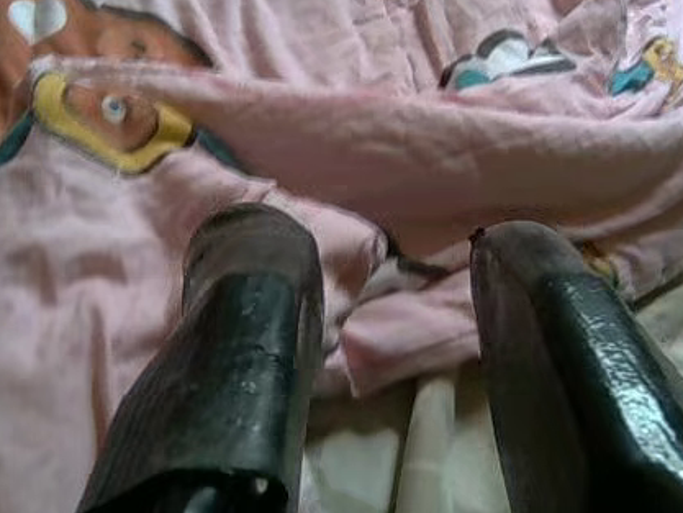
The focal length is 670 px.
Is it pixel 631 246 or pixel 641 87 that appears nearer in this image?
pixel 631 246

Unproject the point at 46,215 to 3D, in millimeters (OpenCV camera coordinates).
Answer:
(-129, -18, 291)

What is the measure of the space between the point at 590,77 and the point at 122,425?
480 millimetres

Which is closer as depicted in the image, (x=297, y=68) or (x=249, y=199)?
(x=249, y=199)

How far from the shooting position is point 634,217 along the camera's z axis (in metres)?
0.402

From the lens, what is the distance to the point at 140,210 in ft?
1.027

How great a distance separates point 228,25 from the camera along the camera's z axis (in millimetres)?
460

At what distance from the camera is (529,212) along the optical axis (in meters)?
0.380

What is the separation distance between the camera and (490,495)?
34.7 centimetres

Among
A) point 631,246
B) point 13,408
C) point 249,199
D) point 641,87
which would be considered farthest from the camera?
point 641,87

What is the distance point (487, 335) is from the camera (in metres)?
0.097

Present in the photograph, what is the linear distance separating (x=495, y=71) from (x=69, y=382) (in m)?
0.348

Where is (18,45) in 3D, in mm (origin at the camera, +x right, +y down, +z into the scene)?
(-209, -137, 420)

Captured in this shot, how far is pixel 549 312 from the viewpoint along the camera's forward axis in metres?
0.069

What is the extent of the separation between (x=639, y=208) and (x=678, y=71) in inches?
6.66

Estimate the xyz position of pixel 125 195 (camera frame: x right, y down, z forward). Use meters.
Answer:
(-0.103, -0.029, 0.313)

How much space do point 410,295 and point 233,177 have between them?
11.4 cm

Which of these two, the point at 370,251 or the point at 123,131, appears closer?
the point at 370,251

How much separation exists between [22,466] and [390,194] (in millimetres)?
211

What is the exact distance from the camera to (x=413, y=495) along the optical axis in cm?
32.9

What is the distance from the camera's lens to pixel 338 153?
350 mm

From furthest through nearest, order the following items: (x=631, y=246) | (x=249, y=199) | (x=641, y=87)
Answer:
(x=641, y=87) > (x=631, y=246) > (x=249, y=199)

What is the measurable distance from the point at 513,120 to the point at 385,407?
174 mm
